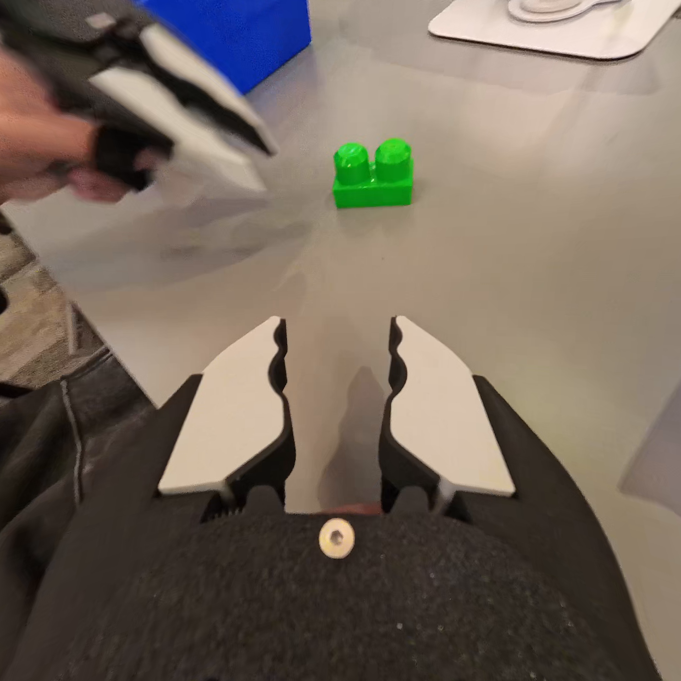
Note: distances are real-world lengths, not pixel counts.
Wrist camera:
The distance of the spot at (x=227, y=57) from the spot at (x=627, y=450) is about 19.4 in.
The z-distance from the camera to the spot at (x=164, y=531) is 2.1 in.
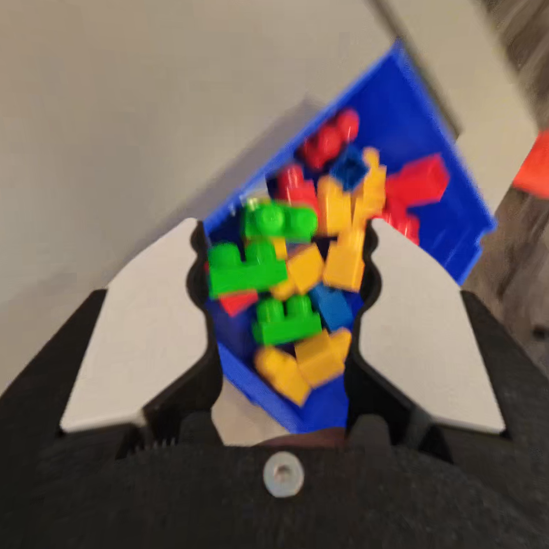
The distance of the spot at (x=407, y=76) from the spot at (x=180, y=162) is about 8.6 in.
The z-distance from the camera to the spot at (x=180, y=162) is 11.9 in.
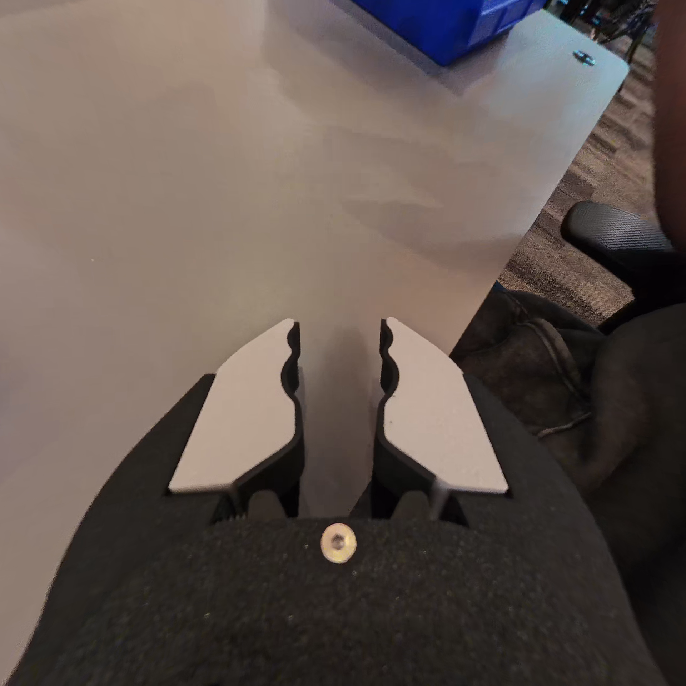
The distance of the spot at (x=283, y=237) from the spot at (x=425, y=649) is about 8.0 in.
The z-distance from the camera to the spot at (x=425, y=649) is 1.5 in.
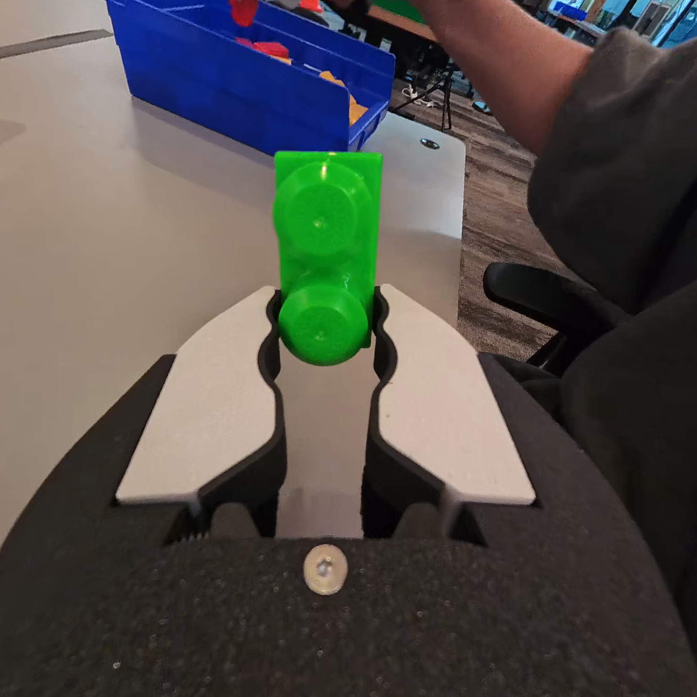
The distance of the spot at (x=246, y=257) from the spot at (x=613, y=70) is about 13.2 in.
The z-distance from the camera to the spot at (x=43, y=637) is 1.9 in.
